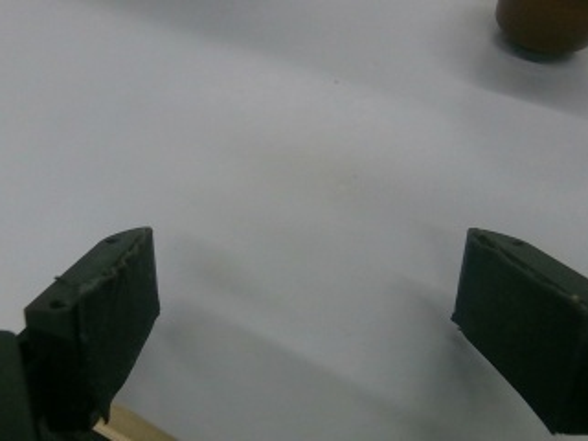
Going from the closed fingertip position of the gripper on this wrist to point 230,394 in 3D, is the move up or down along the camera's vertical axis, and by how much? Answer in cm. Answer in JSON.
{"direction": "down", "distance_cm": 3.8}

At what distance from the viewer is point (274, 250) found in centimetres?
12.0

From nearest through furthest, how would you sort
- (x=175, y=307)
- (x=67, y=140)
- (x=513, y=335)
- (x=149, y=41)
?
1. (x=513, y=335)
2. (x=175, y=307)
3. (x=67, y=140)
4. (x=149, y=41)

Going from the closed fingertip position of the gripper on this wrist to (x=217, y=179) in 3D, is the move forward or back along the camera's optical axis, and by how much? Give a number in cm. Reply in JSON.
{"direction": "forward", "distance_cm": 1.9}

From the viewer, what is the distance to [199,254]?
118 millimetres

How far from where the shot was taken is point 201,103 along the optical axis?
147 mm

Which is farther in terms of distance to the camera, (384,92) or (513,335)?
(384,92)

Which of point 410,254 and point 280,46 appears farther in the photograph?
point 280,46

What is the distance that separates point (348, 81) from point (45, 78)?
0.390 ft

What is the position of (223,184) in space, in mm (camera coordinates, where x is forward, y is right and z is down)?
(130, -23, -12)

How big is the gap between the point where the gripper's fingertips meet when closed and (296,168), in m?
0.033

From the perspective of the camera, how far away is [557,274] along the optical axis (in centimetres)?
7.2

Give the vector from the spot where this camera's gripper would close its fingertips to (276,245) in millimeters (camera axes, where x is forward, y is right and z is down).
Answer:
(8, -7, 1)

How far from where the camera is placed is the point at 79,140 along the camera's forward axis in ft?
0.449

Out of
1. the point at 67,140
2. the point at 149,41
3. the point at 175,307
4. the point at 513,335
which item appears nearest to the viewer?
the point at 513,335

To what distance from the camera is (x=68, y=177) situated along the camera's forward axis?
0.424 feet

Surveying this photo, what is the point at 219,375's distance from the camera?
0.103 m

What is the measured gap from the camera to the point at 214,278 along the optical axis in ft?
0.378

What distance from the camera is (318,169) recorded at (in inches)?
5.31

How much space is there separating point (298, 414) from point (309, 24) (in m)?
0.150

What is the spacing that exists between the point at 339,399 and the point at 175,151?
0.093 meters

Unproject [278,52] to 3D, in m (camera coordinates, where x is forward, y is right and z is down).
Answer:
(0.162, -0.007, -0.068)

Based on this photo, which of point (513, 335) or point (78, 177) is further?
point (78, 177)

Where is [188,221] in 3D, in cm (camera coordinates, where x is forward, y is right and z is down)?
(12.4, -3.3, 0.0)

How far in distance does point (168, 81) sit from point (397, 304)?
4.56 inches

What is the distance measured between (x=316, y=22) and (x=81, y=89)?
10.0cm

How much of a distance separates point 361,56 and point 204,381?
0.437 feet
